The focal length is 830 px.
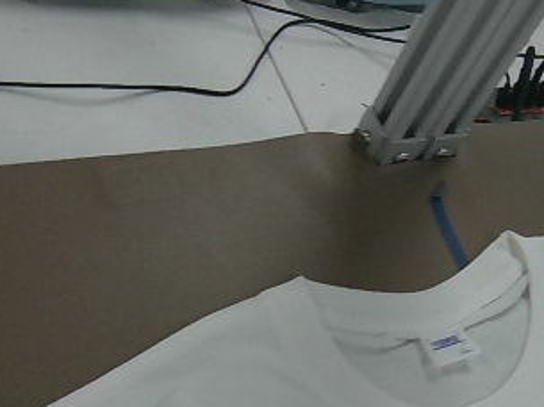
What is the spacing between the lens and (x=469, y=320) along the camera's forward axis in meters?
0.47

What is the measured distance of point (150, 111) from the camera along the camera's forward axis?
632 millimetres

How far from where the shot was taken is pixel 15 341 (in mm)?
375

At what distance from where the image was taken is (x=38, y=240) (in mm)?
411

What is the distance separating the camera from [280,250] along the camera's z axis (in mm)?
455

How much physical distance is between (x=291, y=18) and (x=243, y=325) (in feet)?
1.32

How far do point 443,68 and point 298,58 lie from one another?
0.792ft

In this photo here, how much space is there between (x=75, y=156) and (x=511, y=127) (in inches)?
12.07

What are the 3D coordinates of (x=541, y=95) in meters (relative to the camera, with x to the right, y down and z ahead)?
(0.241, -0.098, 0.732)

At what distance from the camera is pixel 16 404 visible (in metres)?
0.36

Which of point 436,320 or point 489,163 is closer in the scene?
point 436,320

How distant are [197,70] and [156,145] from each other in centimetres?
9.1

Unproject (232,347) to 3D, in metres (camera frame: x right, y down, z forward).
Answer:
(-0.019, 0.071, 0.409)

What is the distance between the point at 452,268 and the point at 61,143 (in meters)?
0.28

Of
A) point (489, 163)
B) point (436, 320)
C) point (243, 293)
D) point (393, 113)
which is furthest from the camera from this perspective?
point (489, 163)

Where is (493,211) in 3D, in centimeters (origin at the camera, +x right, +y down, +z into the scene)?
(14.5, 0.5, 53.6)

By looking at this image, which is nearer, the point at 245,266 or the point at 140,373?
the point at 140,373

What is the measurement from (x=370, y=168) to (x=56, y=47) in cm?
26.4

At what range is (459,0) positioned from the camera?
1.544 feet

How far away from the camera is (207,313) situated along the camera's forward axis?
416 mm

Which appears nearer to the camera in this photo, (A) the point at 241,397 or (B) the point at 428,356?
(A) the point at 241,397

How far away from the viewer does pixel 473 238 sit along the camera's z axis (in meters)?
0.51

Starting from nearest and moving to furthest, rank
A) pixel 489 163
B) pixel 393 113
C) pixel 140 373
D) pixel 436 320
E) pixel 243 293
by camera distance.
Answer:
pixel 140 373 → pixel 243 293 → pixel 436 320 → pixel 393 113 → pixel 489 163
